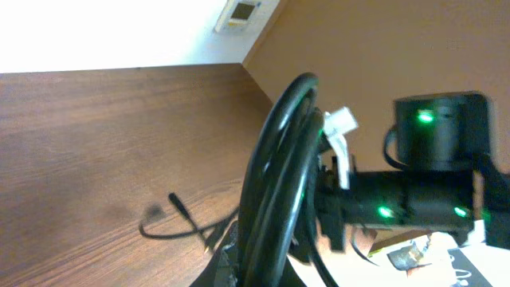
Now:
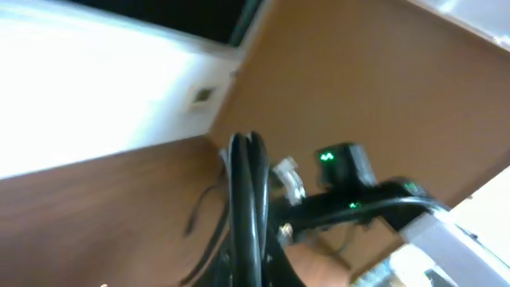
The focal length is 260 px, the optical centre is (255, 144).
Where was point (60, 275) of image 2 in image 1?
[60, 186]
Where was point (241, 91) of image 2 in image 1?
[290, 13]
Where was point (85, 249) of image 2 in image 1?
[91, 164]
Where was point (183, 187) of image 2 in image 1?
[208, 117]
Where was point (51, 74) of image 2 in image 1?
out of view
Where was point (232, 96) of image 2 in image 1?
[278, 19]
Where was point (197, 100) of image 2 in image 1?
[236, 15]
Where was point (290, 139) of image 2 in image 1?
[339, 81]
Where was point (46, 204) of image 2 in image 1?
[55, 109]
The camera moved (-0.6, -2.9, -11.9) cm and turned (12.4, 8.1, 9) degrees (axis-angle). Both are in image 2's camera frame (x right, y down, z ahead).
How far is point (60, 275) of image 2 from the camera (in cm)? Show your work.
Same point in image 1: (60, 186)
Lens distortion: small
With the camera's turn undone = (60, 186) rotated by (-12.4, -8.1, -9) degrees = (-9, 298)
Disparity in x = -9 - 60 = -69 px
Pixels from centre = -9 - 255 = -264 px
Depth = (focal length × move right - pixels from centre × move ahead) / disparity = (260 × (-0.6) - (-264) × (-11.9)) / (-69) = (-156 - 3141.6) / (-69) = -3297.6 / (-69) = 47.8 cm
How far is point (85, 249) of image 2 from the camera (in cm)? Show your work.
Same point in image 1: (91, 164)
Lens distortion: small
With the camera's turn undone = (91, 164) rotated by (-12.4, -8.1, -9) degrees = (34, 262)
Disparity in x = 34 - 85 = -51 px
Pixels from centre = 34 - 255 = -221 px
Depth = (focal length × move right - pixels from centre × move ahead) / disparity = (260 × (-0.6) - (-221) × (-11.9)) / (-51) = (-156 - 2629.9) / (-51) = -2785.9 / (-51) = 54.6 cm
